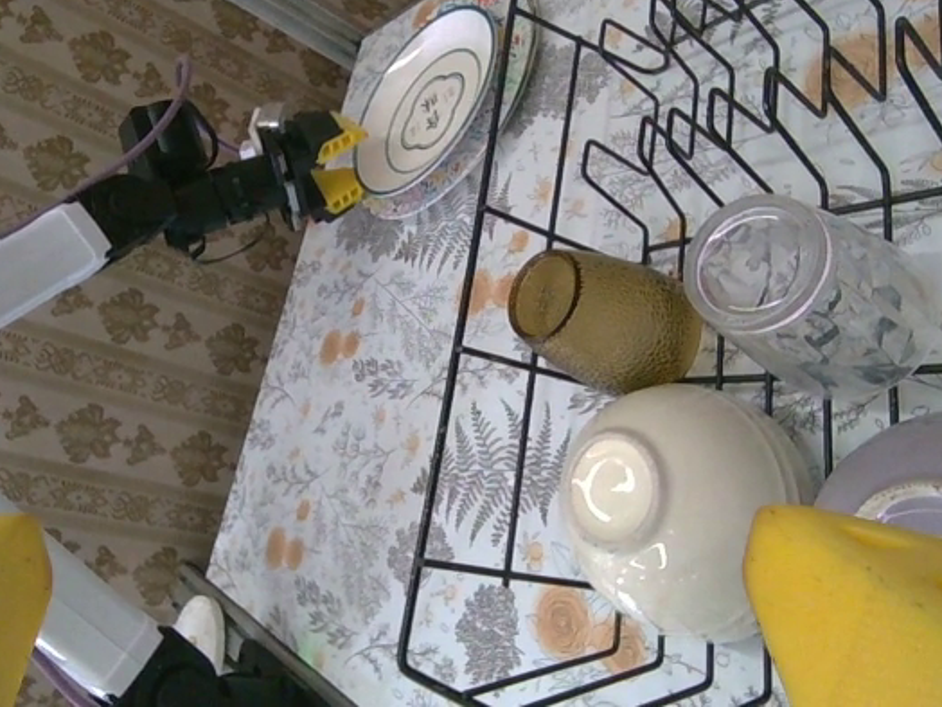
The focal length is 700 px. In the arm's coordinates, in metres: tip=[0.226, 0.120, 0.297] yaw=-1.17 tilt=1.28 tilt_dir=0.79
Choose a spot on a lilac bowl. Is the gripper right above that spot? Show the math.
Lilac bowl: pixel (908, 465)
Going straight down, the gripper lands: right of the image
Gap right in the image ≈ 0.008 m (measured parallel to the ground, though from here the point appears left of the landing spot)
Gap up in the image ≈ 0.055 m
Image right, in the arm's axes = (cos(yaw), sin(yaw)) = (cos(-1.17), sin(-1.17)) = (0.390, -0.921)
Image up, in the arm's axes = (-sin(yaw), cos(yaw)) = (0.921, 0.390)
Move = gap right * image right + gap up * image up = 0.008 * (0.390, -0.921) + 0.055 * (0.921, 0.390) = (0.054, 0.014) m
New position = tip + move = (0.226, 0.120) + (0.054, 0.014) = (0.280, 0.134) m
Distance to move = sqrt(0.054^2 + 0.014^2) = 0.056 m
Lined up (within 0.02 m)? 0.056 >= 0.02, so no
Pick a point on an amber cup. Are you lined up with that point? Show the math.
Amber cup: pixel (603, 315)
Going straight down, the gripper lands: right of the image
Gap right in the image ≈ -0.082 m
Gap up in the image ≈ 0.158 m
Image right, in the arm's axes = (cos(yaw), sin(yaw)) = (cos(-1.17), sin(-1.17)) = (0.390, -0.921)
Image up, in the arm's axes = (-sin(yaw), cos(yaw)) = (0.921, 0.390)
Move = gap right * image right + gap up * image up = -0.082 * (0.390, -0.921) + 0.158 * (0.921, 0.390) = (0.114, 0.137) m
New position = tip + move = (0.226, 0.120) + (0.114, 0.137) = (0.340, 0.257) m
Distance to move = sqrt(0.114^2 + 0.137^2) = 0.178 m
Lined up (within 0.02 m)? 0.178 >= 0.02, so no
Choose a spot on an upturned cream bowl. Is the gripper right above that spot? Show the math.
Upturned cream bowl: pixel (687, 511)
Going straight down, the gripper lands: right of the image
Gap right in the image ≈ -0.073 m
Gap up in the image ≈ 0.064 m
Image right, in the arm's axes = (cos(yaw), sin(yaw)) = (cos(-1.17), sin(-1.17)) = (0.390, -0.921)
Image up, in the arm's axes = (-sin(yaw), cos(yaw)) = (0.921, 0.390)
Move = gap right * image right + gap up * image up = -0.073 * (0.390, -0.921) + 0.064 * (0.921, 0.390) = (0.030, 0.092) m
New position = tip + move = (0.226, 0.120) + (0.030, 0.092) = (0.256, 0.212) m
Distance to move = sqrt(0.030^2 + 0.092^2) = 0.097 m
Lined up (within 0.02 m)? 0.097 >= 0.02, so no
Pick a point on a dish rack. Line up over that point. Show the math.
Dish rack: pixel (473, 254)
Going straight down, the gripper lands: right of the image
Gap right in the image ≈ -0.137 m
Gap up in the image ≈ 0.221 m
Image right, in the arm's axes = (cos(yaw), sin(yaw)) = (cos(-1.17), sin(-1.17)) = (0.390, -0.921)
Image up, in the arm's axes = (-sin(yaw), cos(yaw)) = (0.921, 0.390)
Move = gap right * image right + gap up * image up = -0.137 * (0.390, -0.921) + 0.221 * (0.921, 0.390) = (0.150, 0.212) m
New position = tip + move = (0.226, 0.120) + (0.150, 0.212) = (0.376, 0.332) m
Distance to move = sqrt(0.150^2 + 0.212^2) = 0.260 m
Lined up to begin with (within 0.02 m)? 0.260 >= 0.02, so no
